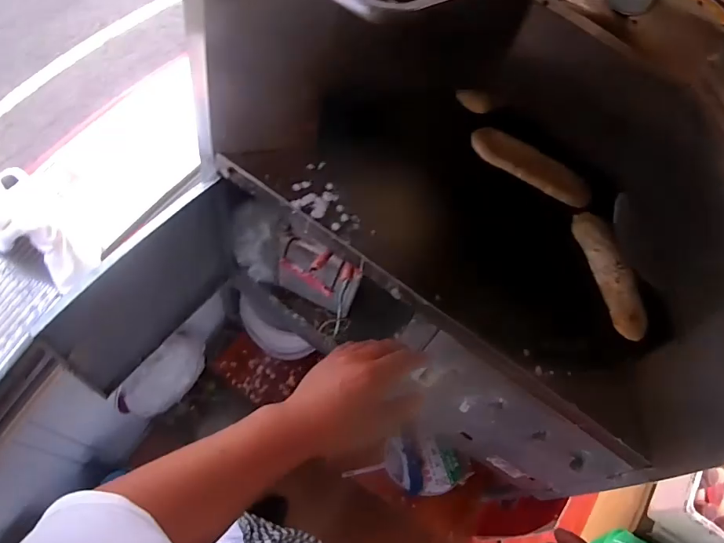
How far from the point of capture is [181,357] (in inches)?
40.40

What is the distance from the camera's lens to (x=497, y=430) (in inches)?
31.79

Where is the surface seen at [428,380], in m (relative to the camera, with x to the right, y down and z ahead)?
(0.123, 0.202, 0.876)

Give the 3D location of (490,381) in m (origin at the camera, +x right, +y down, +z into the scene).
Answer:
(0.196, 0.167, 0.709)

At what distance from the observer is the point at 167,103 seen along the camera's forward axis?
111.3 cm

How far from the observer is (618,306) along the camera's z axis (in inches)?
25.18

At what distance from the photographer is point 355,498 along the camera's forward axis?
123.2 cm

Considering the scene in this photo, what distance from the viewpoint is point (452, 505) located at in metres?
1.228

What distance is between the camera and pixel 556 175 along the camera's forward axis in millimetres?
760

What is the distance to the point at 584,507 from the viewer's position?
1558 mm

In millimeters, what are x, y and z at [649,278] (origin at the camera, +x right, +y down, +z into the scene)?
(471, 10, 694)

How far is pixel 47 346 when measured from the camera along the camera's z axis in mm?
639

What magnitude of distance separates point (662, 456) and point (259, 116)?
0.819m
